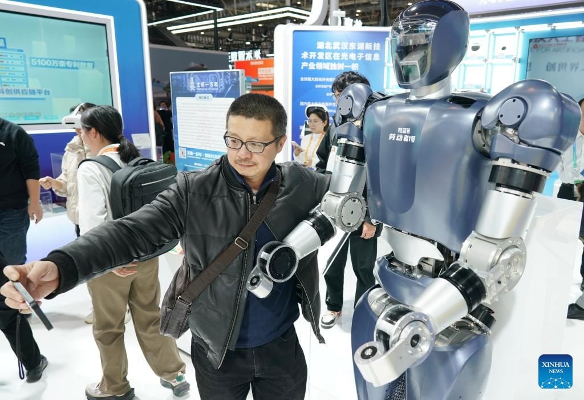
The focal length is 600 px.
> Could you tell me how long the black backpack is in the real world? Use a full sentence.
The longest measurement of the black backpack is around 0.56 meters.
> Could you tell me how long the person wearing vr headset at (70, 174) is in the real world? Use a full sentence.
The longest measurement of the person wearing vr headset at (70, 174) is around 1.42 meters.
> Could you tell me how long the white sneaker at (102, 396) is in the real world? Use a full sentence.
The longest measurement of the white sneaker at (102, 396) is around 0.27 meters.
> closer one? the white sneaker at (102, 396) / the person wearing vr headset at (70, 174)
Use a full sentence.
Between the white sneaker at (102, 396) and the person wearing vr headset at (70, 174), the one more in the foreground is the white sneaker.
